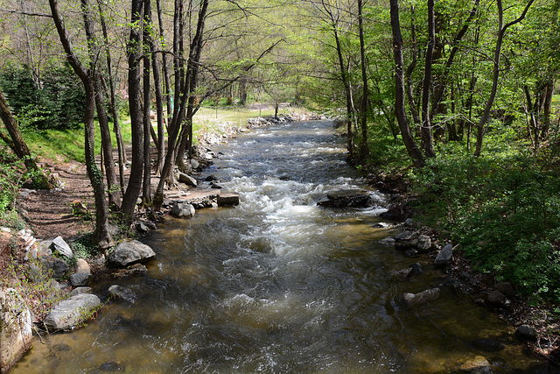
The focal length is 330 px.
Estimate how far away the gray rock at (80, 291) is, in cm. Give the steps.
Edge pixels: (71, 292), (91, 288)
Actual size ≈ 37.7 cm
Size in the image = √((91 − 71)² + (292 − 288)²) = 20 px
Depth = focal length × actual size ÷ size in the image = 330 × 37.7 ÷ 20 = 622.1 cm
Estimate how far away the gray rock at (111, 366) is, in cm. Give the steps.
Edge pixels: (99, 367), (124, 365)
Actual size ≈ 34.5 cm
Size in the image = √((124 − 99)² + (367 − 365)²) = 25 px
Depth = focal length × actual size ÷ size in the image = 330 × 34.5 ÷ 25 = 455.4 cm
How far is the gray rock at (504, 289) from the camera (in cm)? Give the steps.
Edge pixels: (495, 283), (514, 295)
Actual size ≈ 36.2 cm
Size in the image = √((514 − 495)² + (295 − 283)²) = 22 px
Depth = focal length × actual size ÷ size in the image = 330 × 36.2 ÷ 22 = 543.0 cm
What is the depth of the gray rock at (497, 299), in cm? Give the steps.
Edge pixels: (487, 298), (505, 298)
Actual size ≈ 30.5 cm
Size in the image = 505 − 487 = 18 px
Depth = focal length × actual size ÷ size in the image = 330 × 30.5 ÷ 18 = 559.2 cm
